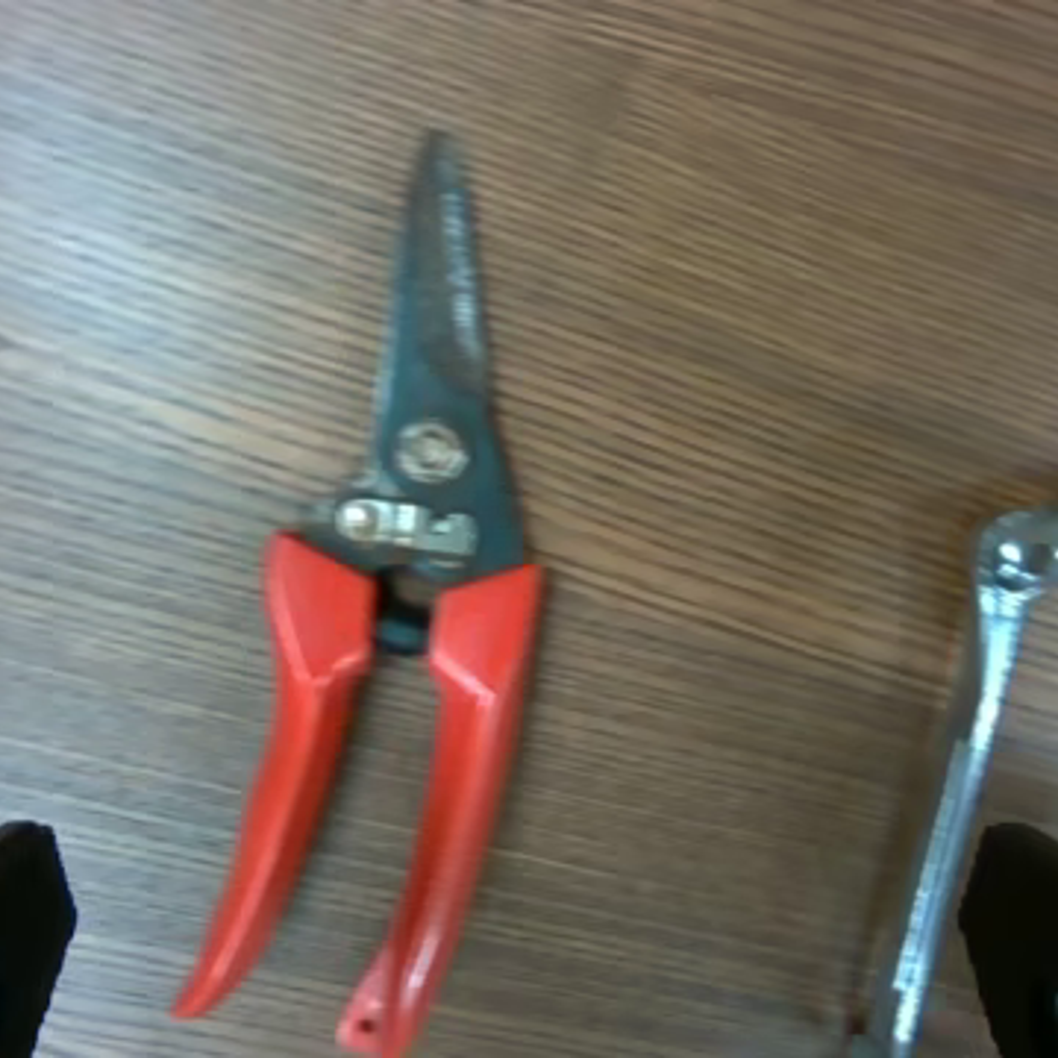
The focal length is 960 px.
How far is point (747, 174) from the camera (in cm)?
18.7
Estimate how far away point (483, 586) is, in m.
0.178
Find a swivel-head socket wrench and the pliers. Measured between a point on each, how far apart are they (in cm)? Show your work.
Swivel-head socket wrench: pixel (1041, 545), depth ~ 18.3 cm
Pliers: pixel (401, 571), depth ~ 18.0 cm
Difference across the image ~ 12.3 cm
Depth difference = 18.3 - 18.0 = 0.3 cm
Total distance = sqrt(difference across the image**2 + depth difference**2) = sqrt(12.3**2 + 0.3**2) = 12.3 cm
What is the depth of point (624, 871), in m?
0.198
